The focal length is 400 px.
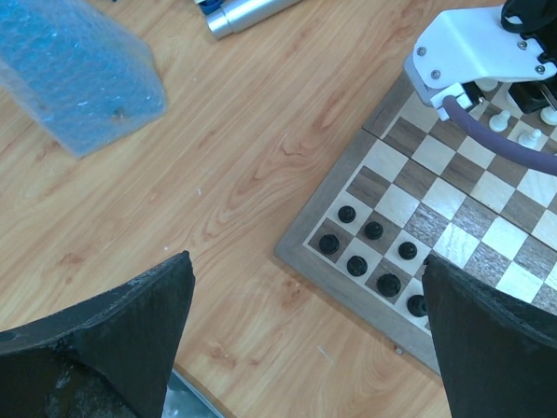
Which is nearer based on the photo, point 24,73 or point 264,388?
point 24,73

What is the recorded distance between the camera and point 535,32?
0.23 metres

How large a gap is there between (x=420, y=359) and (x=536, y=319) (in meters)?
0.27

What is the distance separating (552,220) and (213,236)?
0.31 m

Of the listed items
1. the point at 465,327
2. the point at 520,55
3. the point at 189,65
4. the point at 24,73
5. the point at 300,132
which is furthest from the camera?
the point at 189,65

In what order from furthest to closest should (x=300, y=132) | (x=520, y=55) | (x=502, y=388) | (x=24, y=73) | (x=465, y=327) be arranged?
(x=300, y=132) → (x=24, y=73) → (x=520, y=55) → (x=465, y=327) → (x=502, y=388)

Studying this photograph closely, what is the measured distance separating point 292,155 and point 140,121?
16.2 cm

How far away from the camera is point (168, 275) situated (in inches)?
4.88

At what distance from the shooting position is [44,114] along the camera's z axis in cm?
37.2

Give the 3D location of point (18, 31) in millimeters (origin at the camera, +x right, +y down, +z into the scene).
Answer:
(-181, -124, 297)

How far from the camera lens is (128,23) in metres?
0.47

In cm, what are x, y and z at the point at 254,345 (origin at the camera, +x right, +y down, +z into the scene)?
(-2.2, 12.7, 37.5)

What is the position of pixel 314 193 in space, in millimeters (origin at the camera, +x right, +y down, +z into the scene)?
(34, -14, 371)

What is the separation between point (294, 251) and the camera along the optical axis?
362 millimetres

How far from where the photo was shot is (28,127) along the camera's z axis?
1.521 feet

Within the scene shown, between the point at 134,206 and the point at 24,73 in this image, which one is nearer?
the point at 24,73

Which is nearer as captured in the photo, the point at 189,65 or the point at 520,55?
the point at 520,55

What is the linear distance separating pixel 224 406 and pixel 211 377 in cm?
2.8

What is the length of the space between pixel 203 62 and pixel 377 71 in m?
0.19

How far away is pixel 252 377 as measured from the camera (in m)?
0.37

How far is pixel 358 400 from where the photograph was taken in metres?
0.35

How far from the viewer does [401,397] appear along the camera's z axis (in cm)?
34.4

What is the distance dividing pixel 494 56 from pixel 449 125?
0.453 feet
